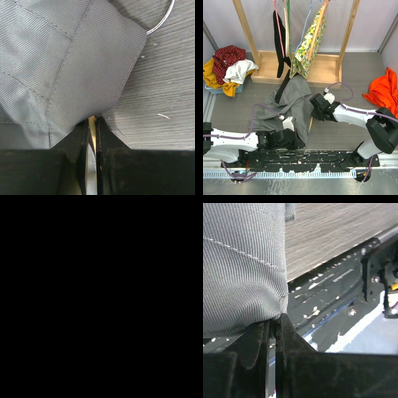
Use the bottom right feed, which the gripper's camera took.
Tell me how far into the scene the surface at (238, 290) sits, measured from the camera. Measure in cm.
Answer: 13.5 cm
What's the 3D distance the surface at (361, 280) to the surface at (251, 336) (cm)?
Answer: 23.7 cm
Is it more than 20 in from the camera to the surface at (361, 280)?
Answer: no
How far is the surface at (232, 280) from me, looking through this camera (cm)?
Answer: 13.4 cm
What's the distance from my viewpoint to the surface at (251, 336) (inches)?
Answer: 4.1 in
